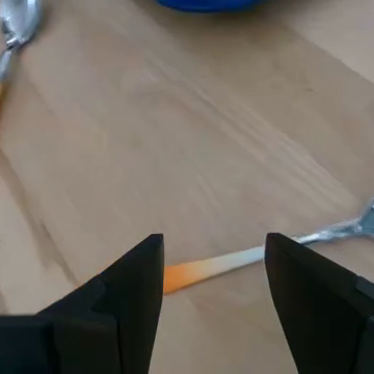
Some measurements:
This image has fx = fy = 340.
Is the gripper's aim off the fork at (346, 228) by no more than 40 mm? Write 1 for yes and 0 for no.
0

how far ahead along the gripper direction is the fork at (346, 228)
43 mm.

